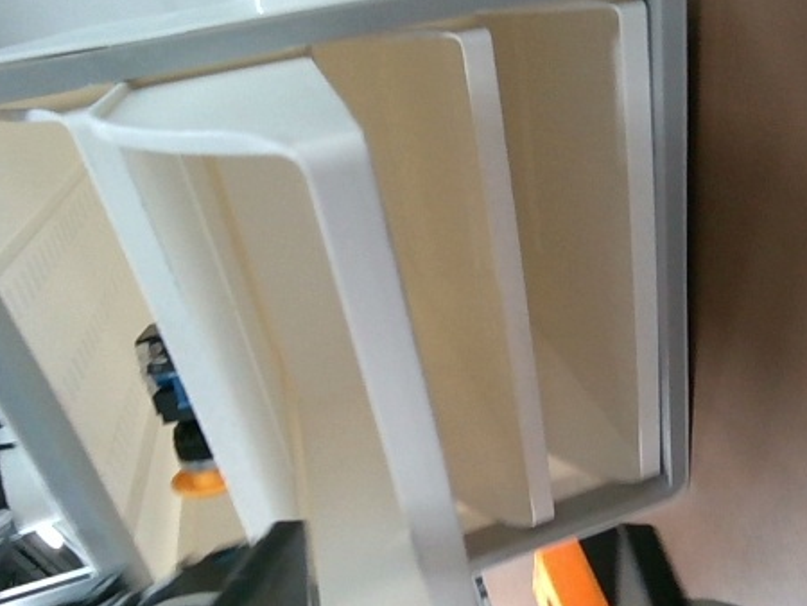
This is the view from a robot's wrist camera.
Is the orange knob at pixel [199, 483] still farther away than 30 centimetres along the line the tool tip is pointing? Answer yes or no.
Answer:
no
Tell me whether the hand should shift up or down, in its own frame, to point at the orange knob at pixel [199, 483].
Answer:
Down.
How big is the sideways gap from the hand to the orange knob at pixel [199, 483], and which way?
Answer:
5.3 inches to the left.
